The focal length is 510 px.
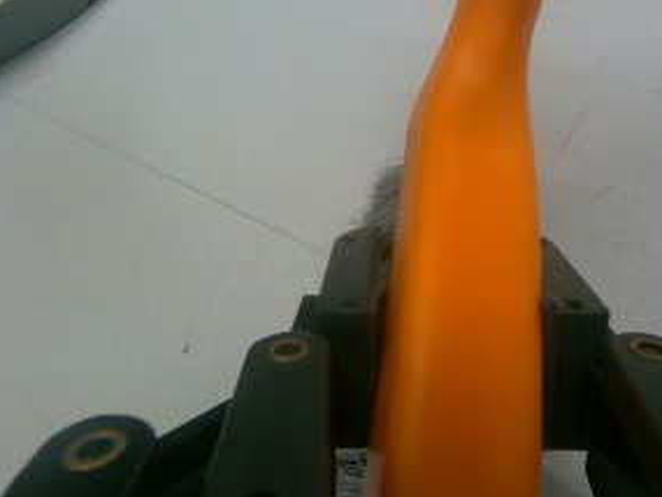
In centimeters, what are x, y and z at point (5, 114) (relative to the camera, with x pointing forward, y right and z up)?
(28.0, -16.5, 6.9)

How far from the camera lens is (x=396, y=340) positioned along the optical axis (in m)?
0.077

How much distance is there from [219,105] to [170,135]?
0.079ft

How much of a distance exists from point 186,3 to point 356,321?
0.792ft

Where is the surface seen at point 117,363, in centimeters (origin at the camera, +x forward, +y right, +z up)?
(17.9, -7.0, -3.8)

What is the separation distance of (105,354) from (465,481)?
14.9cm

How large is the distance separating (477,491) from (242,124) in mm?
170

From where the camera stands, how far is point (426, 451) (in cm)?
6.8

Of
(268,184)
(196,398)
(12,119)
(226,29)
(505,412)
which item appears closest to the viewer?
(505,412)

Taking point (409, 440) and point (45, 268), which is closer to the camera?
point (409, 440)

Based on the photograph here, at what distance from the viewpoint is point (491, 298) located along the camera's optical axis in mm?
76

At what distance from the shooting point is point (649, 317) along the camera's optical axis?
4.58 inches

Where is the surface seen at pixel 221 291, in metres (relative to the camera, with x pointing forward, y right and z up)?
(0.174, -0.035, -0.014)

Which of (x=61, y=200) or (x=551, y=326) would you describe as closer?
(x=551, y=326)

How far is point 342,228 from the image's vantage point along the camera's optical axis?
6.50 inches

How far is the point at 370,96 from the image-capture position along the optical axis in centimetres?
18.4

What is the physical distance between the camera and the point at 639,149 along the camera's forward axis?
0.440ft

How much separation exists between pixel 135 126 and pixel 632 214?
20.1cm

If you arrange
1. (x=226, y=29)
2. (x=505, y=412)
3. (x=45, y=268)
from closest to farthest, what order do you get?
(x=505, y=412), (x=45, y=268), (x=226, y=29)

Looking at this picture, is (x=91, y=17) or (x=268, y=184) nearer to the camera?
(x=268, y=184)

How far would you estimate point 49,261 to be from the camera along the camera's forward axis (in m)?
0.215

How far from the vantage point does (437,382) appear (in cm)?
7.2

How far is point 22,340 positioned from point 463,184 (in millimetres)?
185
